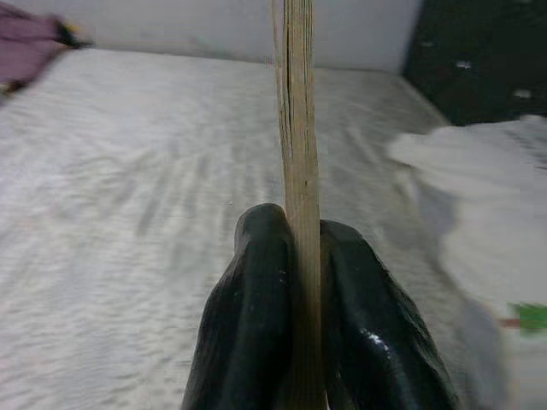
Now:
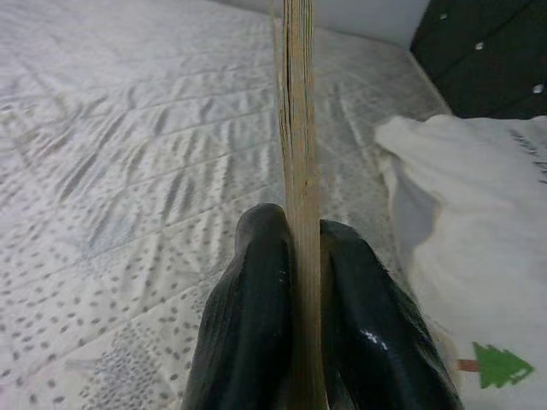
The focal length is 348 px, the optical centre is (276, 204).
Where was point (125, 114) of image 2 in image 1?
[172, 163]
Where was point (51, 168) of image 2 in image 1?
[125, 215]
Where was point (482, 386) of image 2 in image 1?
[524, 337]
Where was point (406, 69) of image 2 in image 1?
[402, 93]
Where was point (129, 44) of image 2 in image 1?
[160, 106]
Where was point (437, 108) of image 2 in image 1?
[435, 123]
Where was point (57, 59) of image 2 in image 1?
[106, 127]
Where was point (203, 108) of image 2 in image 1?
[234, 149]
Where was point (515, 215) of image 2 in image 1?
[524, 198]
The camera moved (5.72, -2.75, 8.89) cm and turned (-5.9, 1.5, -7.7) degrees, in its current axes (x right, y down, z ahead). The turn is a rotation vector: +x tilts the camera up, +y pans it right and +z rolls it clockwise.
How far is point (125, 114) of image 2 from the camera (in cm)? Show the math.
Same point in image 1: (172, 163)
Lens distortion: small
With the camera's turn undone = (172, 163) rotated by (5.9, -1.5, 7.7) degrees = (169, 111)
Disparity in x = 169 - 125 = 44 px
Pixels from centre = 169 - 276 = -107 px
Depth = (focal length * move right - pixels from centre * move ahead) / disparity = (348 * 5.72 - (-107) * 8.89) / 44 = (1990.56 - (-951.23)) / 44 = 2941.79 / 44 = 66.9 cm
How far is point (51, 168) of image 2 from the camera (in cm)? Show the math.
Same point in image 1: (125, 215)
Lens distortion: small
With the camera's turn undone = (125, 215) rotated by (5.9, -1.5, 7.7) degrees = (116, 158)
Disparity in x = 116 - 51 = 65 px
Pixels from centre = 116 - 276 = -160 px
Depth = (focal length * move right - pixels from centre * move ahead) / disparity = (348 * 5.72 - (-160) * 8.89) / 65 = (1990.56 - (-1422.4)) / 65 = 3412.96 / 65 = 52.5 cm
